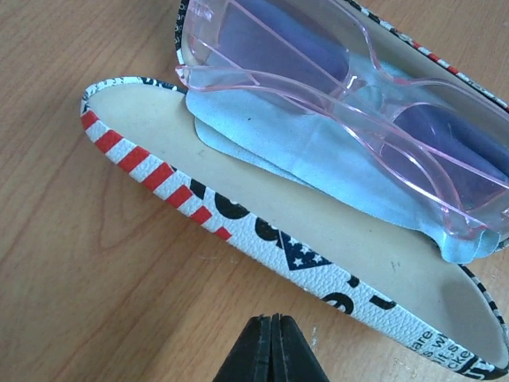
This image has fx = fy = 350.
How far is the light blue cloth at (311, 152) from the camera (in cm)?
14.0
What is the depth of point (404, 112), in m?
0.123
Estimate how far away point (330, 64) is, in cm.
12.0
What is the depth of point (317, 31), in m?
0.118
